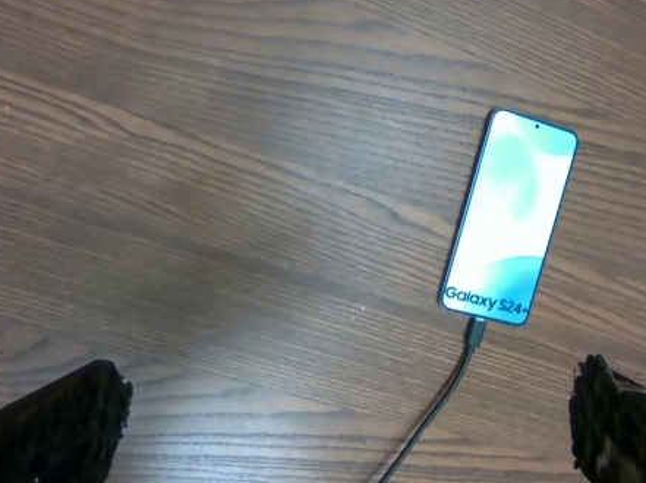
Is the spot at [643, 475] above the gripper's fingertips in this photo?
No.
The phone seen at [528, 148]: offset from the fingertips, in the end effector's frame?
131 millimeters right, then 38 millimeters down, then 278 millimeters forward.
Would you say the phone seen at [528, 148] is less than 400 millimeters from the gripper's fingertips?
Yes.
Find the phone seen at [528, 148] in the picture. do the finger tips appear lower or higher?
Lower.
